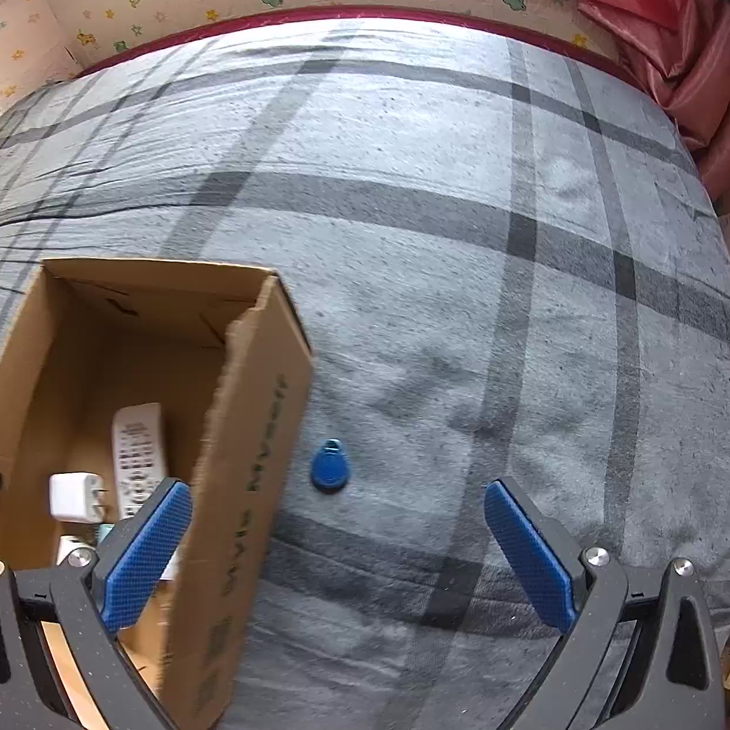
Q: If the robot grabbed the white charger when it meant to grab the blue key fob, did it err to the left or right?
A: left
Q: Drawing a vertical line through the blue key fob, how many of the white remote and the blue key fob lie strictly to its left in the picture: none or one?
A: one
